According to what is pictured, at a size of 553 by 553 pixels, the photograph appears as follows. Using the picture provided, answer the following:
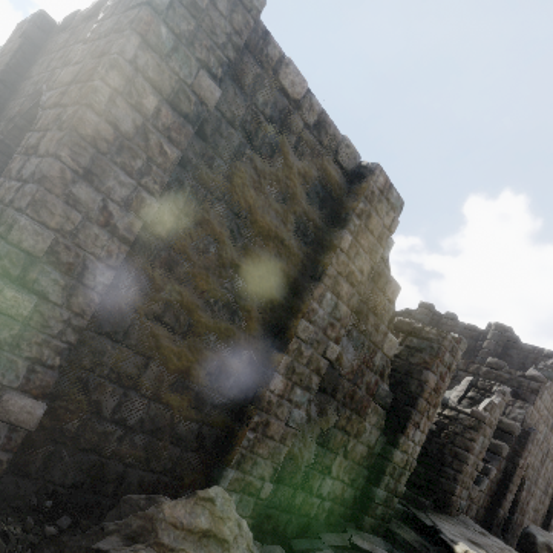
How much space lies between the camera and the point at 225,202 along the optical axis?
6869 mm

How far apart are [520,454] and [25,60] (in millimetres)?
20388

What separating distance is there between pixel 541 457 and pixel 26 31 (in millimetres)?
25324

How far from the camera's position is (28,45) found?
8.71 meters

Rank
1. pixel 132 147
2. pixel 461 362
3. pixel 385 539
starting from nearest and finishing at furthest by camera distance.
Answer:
pixel 132 147 < pixel 385 539 < pixel 461 362

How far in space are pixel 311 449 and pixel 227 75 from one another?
6983 millimetres

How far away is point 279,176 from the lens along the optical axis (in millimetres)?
7549

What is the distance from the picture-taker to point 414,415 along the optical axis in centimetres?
1218

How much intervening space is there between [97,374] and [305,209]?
421cm

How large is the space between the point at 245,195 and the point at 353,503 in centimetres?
809

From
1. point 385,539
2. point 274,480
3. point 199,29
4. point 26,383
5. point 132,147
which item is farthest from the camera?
point 385,539

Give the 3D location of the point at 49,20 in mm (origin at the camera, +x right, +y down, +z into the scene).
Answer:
(-4390, -4951, 8927)

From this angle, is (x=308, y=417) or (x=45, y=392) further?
(x=308, y=417)

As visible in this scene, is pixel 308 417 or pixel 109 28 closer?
pixel 109 28

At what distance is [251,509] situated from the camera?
8239mm

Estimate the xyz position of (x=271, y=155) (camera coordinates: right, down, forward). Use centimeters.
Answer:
(-12, -180, 740)

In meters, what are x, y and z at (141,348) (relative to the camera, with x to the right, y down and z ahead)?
(-1.80, 0.95, 6.27)

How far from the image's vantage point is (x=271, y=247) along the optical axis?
7.72m

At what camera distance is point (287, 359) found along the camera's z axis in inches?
319

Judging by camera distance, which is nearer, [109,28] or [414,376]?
[109,28]

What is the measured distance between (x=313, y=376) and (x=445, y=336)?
5.07 m

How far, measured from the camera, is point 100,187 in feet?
17.0

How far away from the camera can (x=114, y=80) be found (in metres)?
5.07
